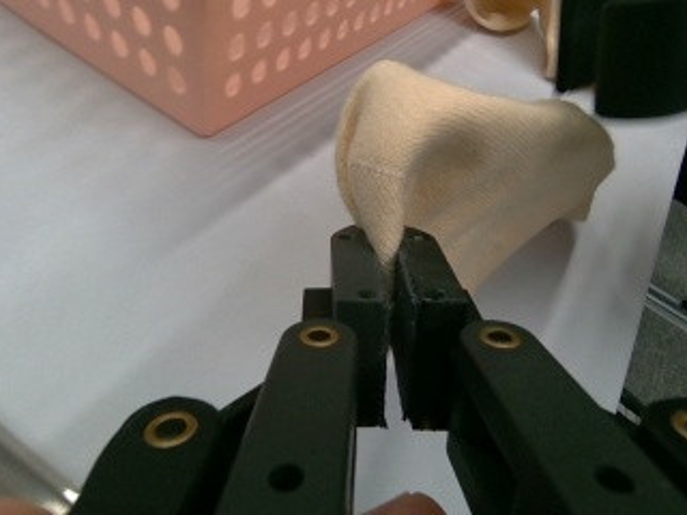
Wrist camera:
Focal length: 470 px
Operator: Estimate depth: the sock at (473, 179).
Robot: 4.7 inches
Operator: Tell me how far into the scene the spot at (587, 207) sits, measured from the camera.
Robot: 7.9 inches
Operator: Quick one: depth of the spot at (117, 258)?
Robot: 5.6 inches
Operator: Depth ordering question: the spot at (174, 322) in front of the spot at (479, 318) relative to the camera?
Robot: No
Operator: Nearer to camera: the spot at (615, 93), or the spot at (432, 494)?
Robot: The spot at (615, 93)
